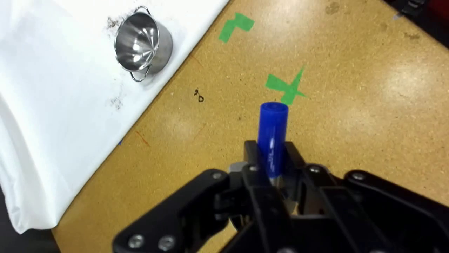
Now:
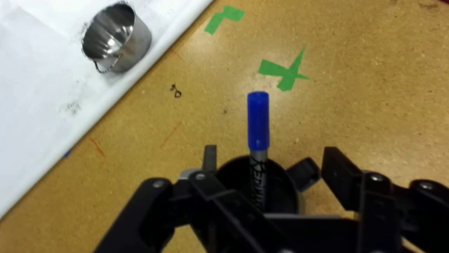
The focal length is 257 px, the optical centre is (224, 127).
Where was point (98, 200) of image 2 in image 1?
[150, 178]
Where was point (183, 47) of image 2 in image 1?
[201, 54]
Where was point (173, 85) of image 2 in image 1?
[196, 90]
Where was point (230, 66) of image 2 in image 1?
[242, 78]
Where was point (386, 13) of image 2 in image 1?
[376, 39]
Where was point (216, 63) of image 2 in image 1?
[230, 73]
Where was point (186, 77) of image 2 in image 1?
[206, 84]
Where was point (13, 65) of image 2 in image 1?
[55, 58]
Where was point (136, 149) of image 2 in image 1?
[173, 142]
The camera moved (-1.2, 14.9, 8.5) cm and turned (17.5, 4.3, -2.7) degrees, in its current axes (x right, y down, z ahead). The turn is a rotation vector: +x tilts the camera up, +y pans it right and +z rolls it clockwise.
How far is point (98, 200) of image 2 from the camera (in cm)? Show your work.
In image 1: (150, 178)
Lens distortion: small
Without the rotation = (150, 178) rotated by (-17.5, -4.3, 2.7) degrees = (114, 266)
Disparity in y = 266 - 200 = 66 px
Pixels from centre = 266 - 127 = 139 px
Depth = (focal length × move down - pixels from centre × move ahead) / disparity = (257 × 14.9 - 139 × 8.5) / 66 = (3829.3 - 1181.5) / 66 = 2647.8 / 66 = 40.1 cm
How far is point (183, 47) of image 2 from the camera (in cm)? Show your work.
In image 1: (201, 54)
Lens distortion: small
Without the rotation = (201, 54) rotated by (-17.5, -4.3, 2.7) degrees = (184, 133)
Disparity in y = 133 - 47 = 86 px
Pixels from centre = 133 - 127 = 6 px
Depth = (focal length × move down - pixels from centre × move ahead) / disparity = (257 × 14.9 - 6 × 8.5) / 86 = (3829.3 - 51) / 86 = 3778.3 / 86 = 43.9 cm
